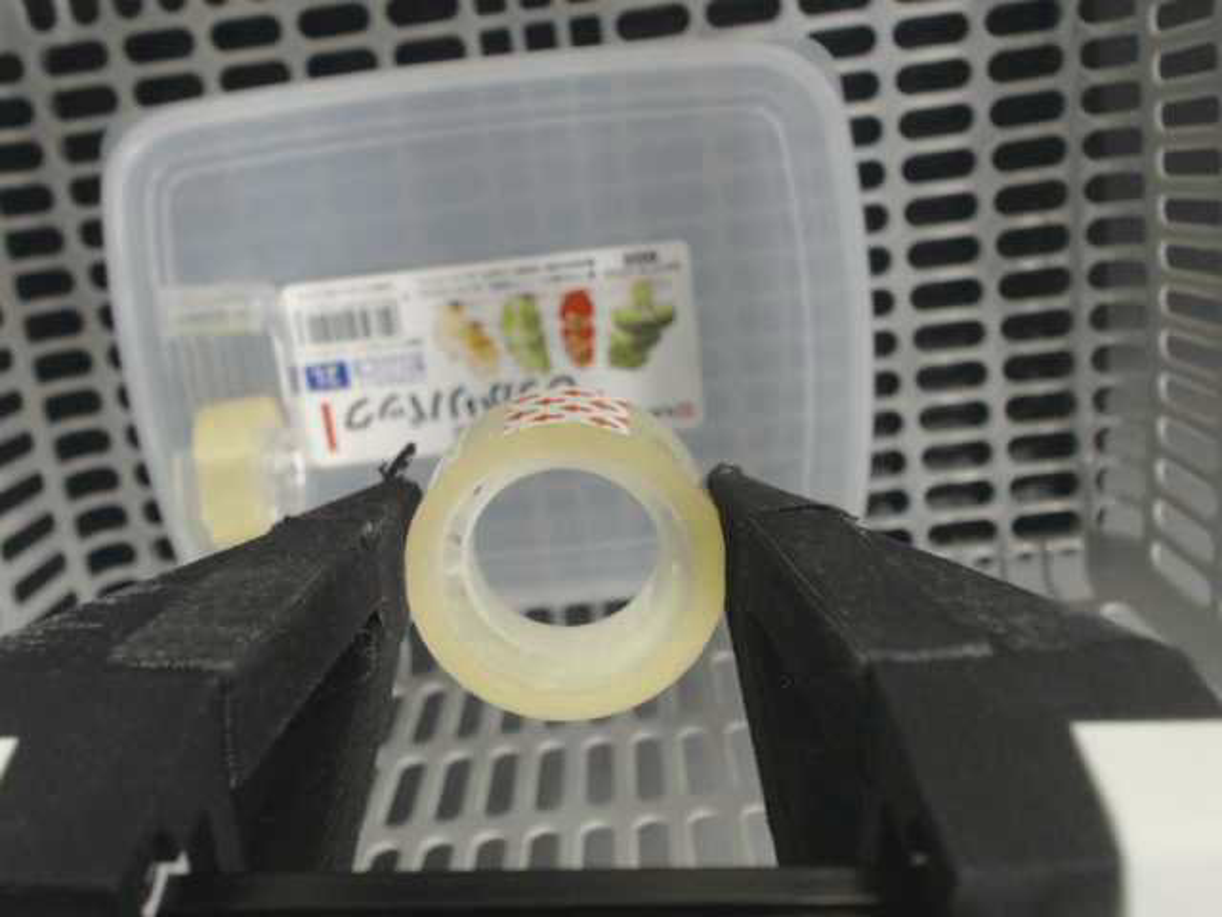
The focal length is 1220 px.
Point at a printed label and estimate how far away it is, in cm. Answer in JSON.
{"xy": [501, 352], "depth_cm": 34.1}
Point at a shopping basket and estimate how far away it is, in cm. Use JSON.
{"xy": [1032, 287], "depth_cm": 41.2}
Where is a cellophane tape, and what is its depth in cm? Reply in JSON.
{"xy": [568, 558], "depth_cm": 35.6}
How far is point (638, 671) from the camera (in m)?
0.160
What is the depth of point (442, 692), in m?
0.413
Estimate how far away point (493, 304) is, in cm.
33.8
